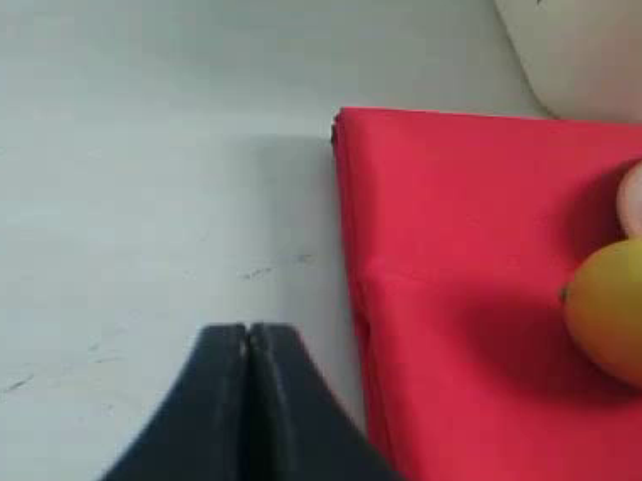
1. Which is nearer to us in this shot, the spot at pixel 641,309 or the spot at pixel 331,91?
spot at pixel 641,309
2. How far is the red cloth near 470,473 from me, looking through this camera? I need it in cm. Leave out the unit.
29.3
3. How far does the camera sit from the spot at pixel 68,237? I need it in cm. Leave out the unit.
39.7
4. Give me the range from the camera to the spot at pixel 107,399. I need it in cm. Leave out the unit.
33.0
